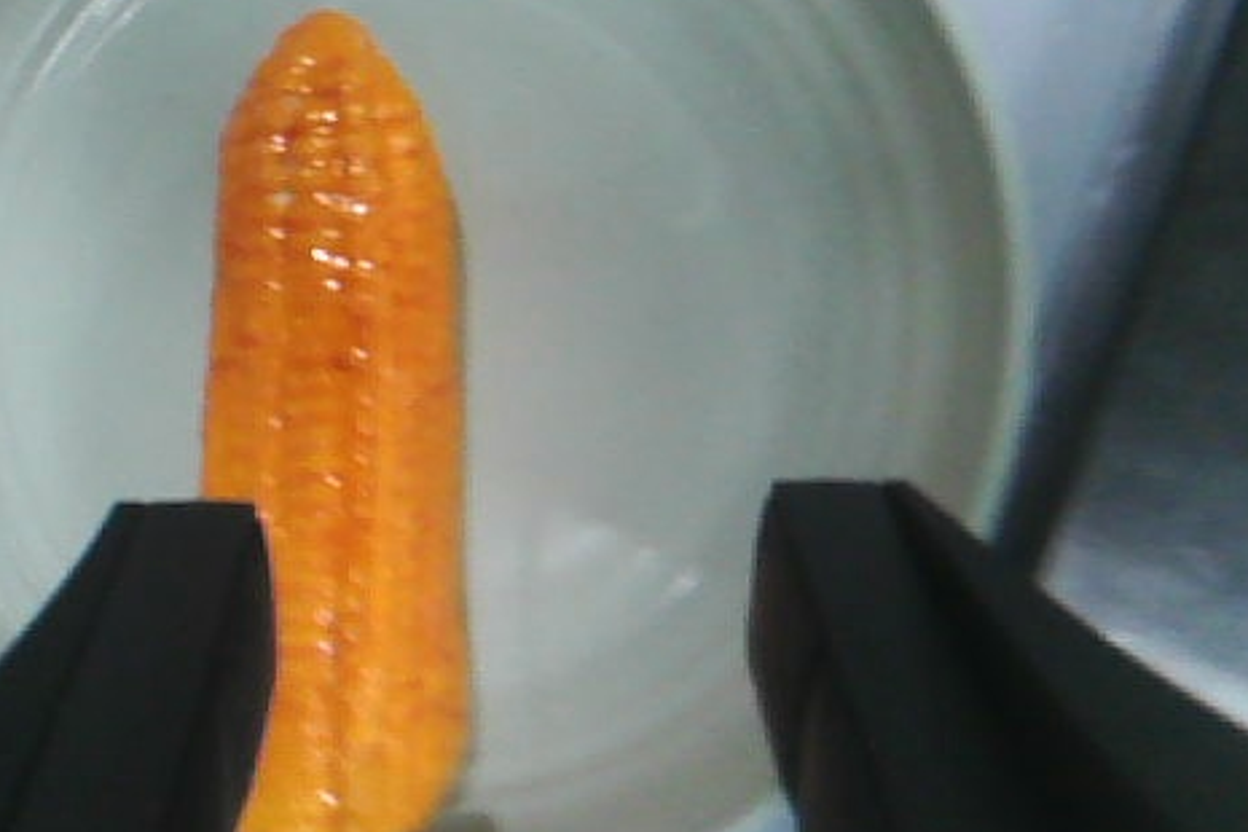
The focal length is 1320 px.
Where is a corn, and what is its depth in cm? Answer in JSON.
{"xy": [336, 409], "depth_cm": 19.3}
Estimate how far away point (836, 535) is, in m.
0.104
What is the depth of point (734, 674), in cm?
21.3
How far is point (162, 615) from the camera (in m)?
0.092
